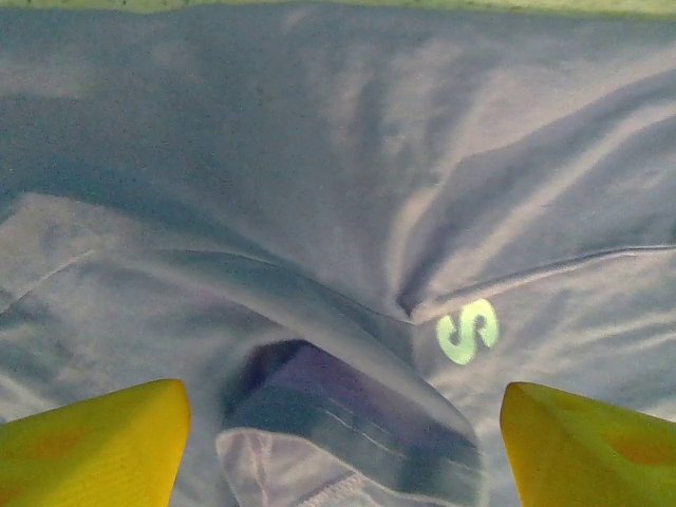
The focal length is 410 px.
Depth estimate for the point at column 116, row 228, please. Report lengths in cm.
around 15.5 centimetres
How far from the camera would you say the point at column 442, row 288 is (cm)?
around 19.5 centimetres
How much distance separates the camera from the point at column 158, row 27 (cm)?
around 15.4 centimetres
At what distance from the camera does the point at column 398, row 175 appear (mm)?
around 185 millimetres
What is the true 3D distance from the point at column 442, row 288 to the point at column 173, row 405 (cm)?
around 13.8 centimetres
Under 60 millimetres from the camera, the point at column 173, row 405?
nope
